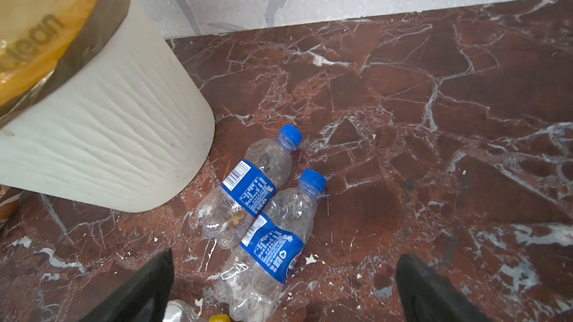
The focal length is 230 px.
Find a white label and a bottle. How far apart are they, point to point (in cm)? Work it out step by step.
White label: pixel (241, 169), depth ~ 26.7 cm
Bottle: pixel (228, 211), depth ~ 24.7 cm
Difference in the image plane ~ 4.1 cm
Depth difference = 26.7 - 24.7 = 2.0 cm
Straight-line distance = sqrt(difference in the image plane**2 + depth difference**2) = sqrt(4.1**2 + 2.0**2) = 4.6 cm
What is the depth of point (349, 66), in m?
0.374
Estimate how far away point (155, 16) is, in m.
0.575
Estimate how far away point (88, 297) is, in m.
0.303
